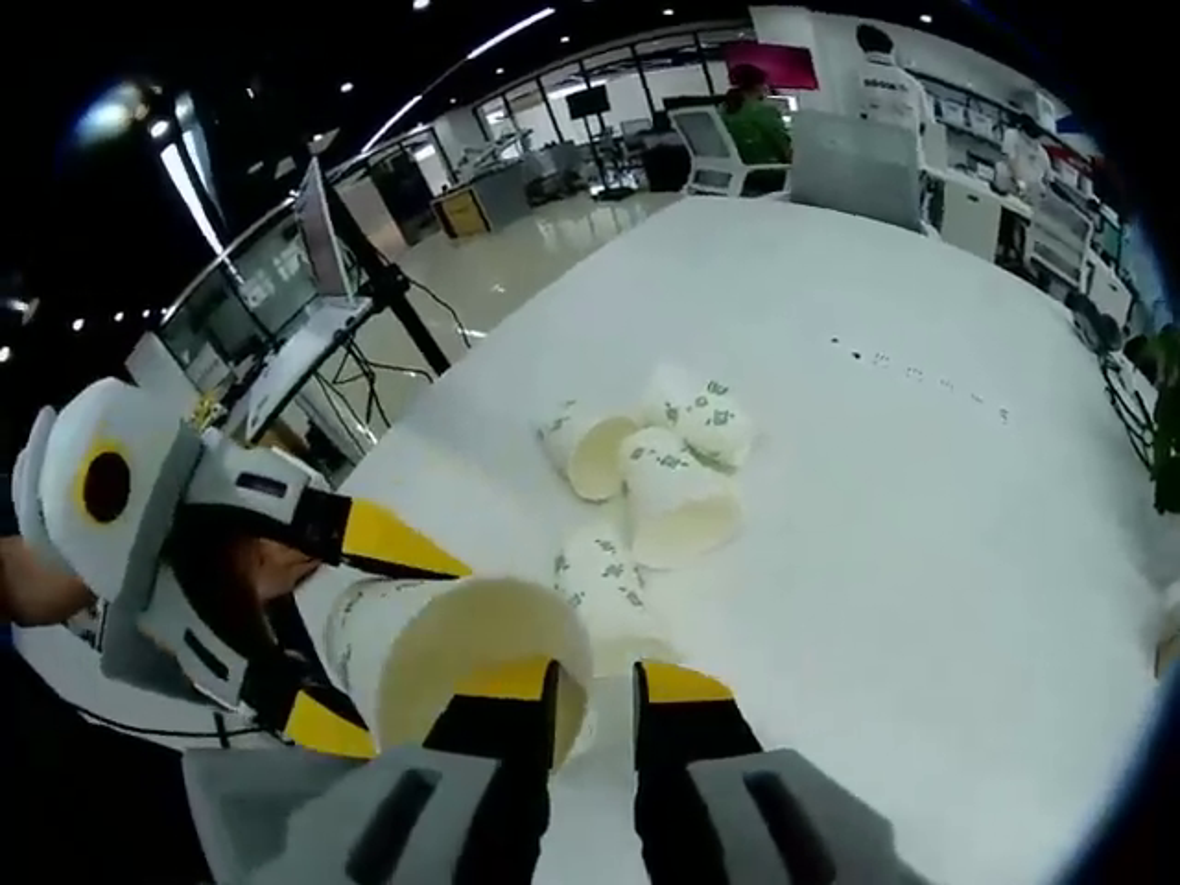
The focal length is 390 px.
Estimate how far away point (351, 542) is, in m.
0.11
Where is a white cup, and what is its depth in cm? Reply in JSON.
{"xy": [686, 511], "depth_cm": 24.0}
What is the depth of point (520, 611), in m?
0.10
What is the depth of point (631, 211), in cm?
304.8
